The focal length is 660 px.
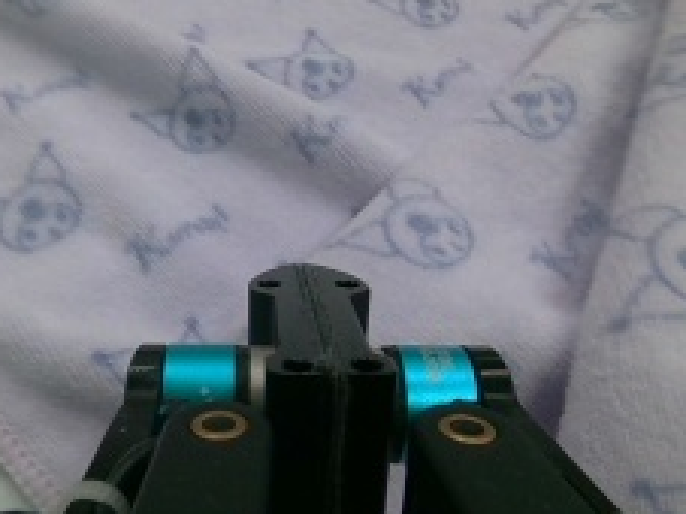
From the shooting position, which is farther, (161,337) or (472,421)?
(161,337)

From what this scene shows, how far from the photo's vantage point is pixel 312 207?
171mm

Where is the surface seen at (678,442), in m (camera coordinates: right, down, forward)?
(0.056, 0.032, 0.119)

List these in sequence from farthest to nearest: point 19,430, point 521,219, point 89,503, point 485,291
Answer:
1. point 521,219
2. point 485,291
3. point 19,430
4. point 89,503

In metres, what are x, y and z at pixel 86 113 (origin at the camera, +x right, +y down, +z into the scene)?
(-0.070, -0.039, 0.173)

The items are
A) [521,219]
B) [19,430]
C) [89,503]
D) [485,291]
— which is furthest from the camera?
[521,219]

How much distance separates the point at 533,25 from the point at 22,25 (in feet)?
0.530

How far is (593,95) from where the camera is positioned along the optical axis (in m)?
0.206

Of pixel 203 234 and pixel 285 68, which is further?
pixel 285 68

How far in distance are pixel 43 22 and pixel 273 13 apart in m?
0.070

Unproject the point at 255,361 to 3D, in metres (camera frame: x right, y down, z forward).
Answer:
(-0.012, 0.014, 0.087)

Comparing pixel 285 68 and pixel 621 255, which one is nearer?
pixel 621 255

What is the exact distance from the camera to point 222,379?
3.33 inches

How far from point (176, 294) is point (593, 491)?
0.331 feet

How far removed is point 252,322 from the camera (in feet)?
0.370

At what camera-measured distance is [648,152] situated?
181 millimetres

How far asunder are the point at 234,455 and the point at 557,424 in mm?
91

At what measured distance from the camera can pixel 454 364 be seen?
0.294ft

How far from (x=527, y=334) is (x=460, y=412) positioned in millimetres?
73

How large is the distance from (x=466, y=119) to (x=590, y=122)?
35mm

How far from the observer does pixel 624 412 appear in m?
0.126

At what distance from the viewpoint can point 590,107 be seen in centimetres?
20.3

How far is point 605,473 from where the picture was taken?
0.390 feet
